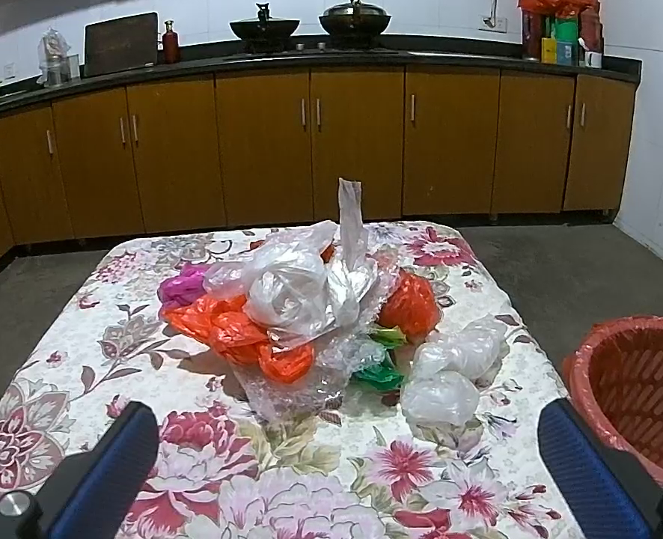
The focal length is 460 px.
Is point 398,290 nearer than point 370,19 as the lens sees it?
Yes

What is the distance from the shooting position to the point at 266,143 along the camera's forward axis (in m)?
1.807

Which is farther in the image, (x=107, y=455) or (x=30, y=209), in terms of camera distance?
(x=30, y=209)

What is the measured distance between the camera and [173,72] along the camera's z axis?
1.648m

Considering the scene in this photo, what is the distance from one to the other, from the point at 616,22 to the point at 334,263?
237.4 centimetres

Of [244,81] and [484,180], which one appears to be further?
[484,180]

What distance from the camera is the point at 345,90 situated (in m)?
1.733

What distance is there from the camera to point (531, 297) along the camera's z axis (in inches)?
58.54

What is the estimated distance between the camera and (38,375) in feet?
1.334

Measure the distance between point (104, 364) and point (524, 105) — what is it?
75.13 inches

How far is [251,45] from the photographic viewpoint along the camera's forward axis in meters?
1.855

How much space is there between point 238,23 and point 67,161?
95.9cm

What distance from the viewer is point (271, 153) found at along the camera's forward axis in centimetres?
182.8

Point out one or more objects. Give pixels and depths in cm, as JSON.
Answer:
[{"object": "floral cloth", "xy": [279, 502], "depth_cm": 28.8}, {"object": "dark counter", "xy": [310, 56], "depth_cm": 166.5}]

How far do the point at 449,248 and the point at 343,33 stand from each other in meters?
1.555

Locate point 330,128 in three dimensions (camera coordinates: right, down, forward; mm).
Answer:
(-7, -569, 1797)

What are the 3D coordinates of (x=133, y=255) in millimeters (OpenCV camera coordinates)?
(-307, -23, 667)

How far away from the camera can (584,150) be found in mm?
1881
